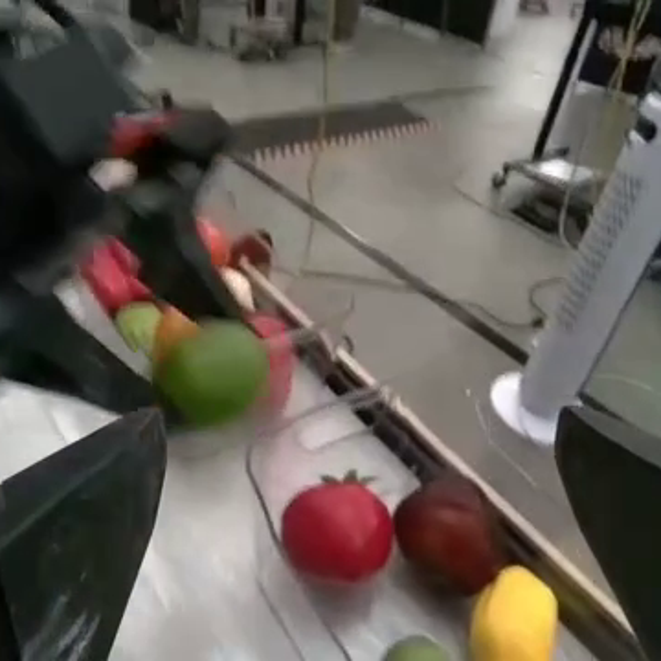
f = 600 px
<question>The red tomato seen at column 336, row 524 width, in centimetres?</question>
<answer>7.0 centimeters.</answer>
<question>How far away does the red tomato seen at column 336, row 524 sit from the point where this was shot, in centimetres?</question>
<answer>35.9 centimeters.</answer>
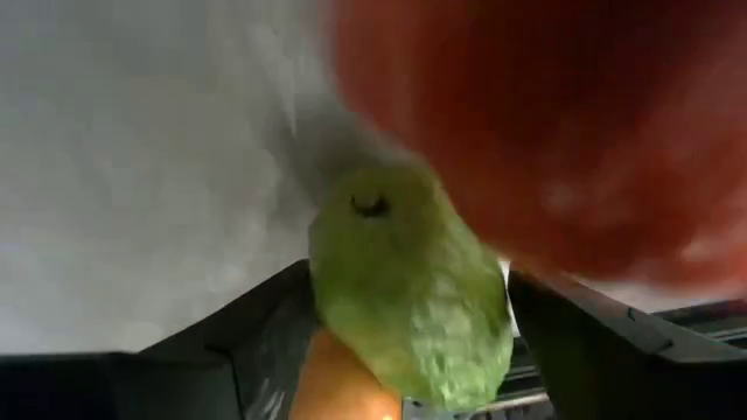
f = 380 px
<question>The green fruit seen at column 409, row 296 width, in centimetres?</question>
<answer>4.3 centimeters.</answer>
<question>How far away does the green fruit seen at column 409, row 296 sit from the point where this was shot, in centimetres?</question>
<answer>8.7 centimeters.</answer>
